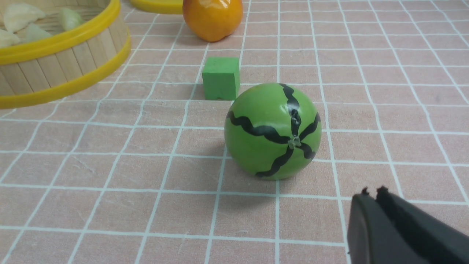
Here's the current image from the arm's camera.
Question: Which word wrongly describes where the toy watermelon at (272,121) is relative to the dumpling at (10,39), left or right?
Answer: left

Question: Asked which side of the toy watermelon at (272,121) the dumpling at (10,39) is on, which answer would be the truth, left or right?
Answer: left

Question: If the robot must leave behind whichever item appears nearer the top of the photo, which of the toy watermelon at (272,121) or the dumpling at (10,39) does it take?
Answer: the toy watermelon

